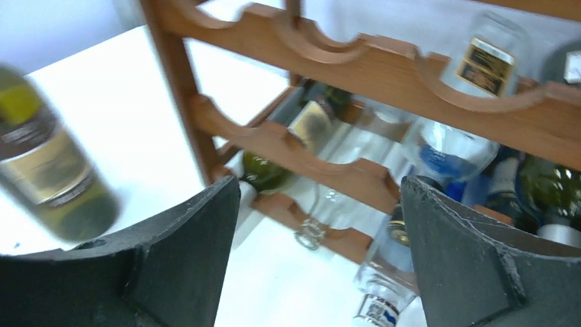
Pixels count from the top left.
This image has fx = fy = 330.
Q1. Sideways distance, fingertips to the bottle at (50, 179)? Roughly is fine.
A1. left by 25 centimetres

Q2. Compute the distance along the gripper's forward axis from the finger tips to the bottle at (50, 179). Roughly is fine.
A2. 9 centimetres

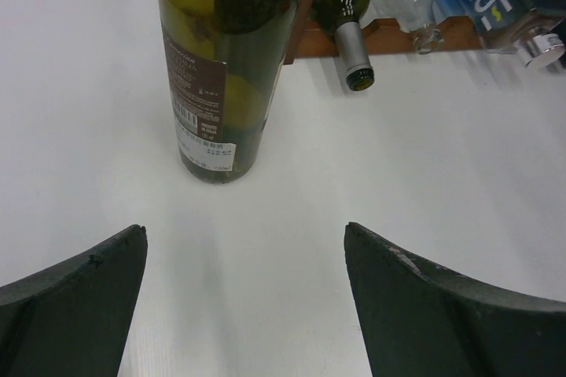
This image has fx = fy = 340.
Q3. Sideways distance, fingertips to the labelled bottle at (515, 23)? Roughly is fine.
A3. right by 29 centimetres

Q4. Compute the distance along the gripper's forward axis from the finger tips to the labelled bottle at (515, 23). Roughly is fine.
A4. 28 centimetres

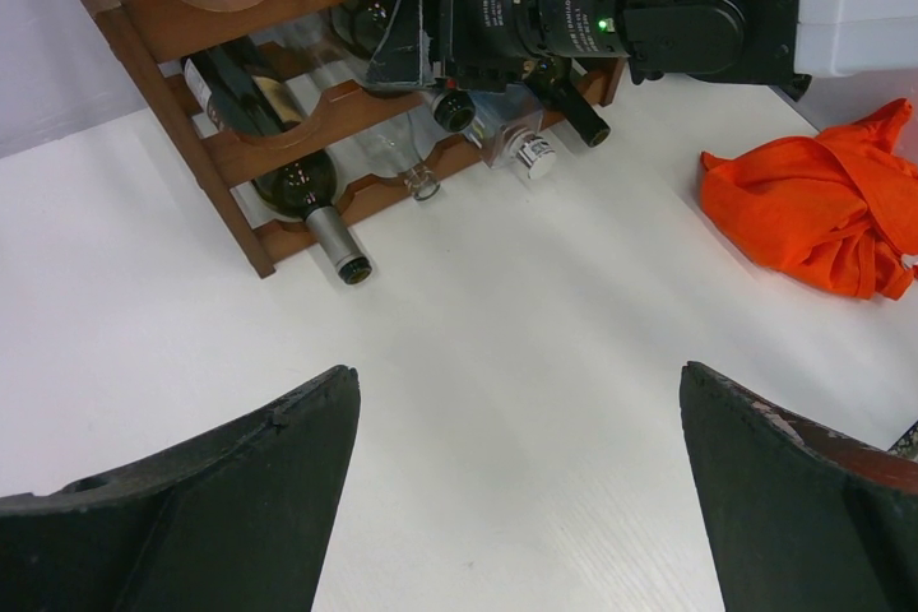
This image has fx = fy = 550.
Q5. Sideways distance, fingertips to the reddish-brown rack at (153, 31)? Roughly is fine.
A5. left by 20 centimetres

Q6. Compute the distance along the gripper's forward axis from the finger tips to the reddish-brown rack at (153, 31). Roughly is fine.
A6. 23 centimetres

